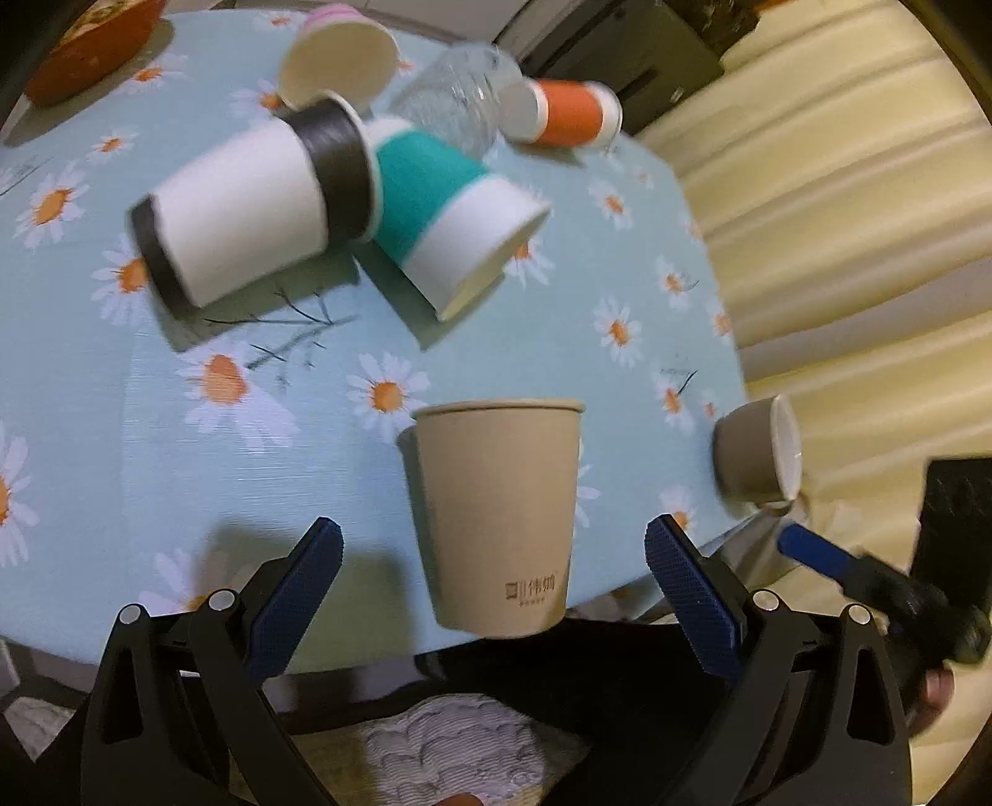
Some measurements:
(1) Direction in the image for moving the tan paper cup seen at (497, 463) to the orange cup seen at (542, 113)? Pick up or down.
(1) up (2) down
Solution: (1)
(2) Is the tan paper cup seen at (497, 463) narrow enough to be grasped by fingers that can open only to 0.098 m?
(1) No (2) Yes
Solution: (2)
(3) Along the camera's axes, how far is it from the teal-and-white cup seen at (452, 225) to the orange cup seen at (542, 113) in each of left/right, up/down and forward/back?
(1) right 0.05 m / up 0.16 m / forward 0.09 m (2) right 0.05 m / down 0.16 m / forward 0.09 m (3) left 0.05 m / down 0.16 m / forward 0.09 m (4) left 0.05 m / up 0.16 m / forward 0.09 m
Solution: (1)
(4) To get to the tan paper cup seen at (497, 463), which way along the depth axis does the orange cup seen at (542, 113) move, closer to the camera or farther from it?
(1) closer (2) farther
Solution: (1)
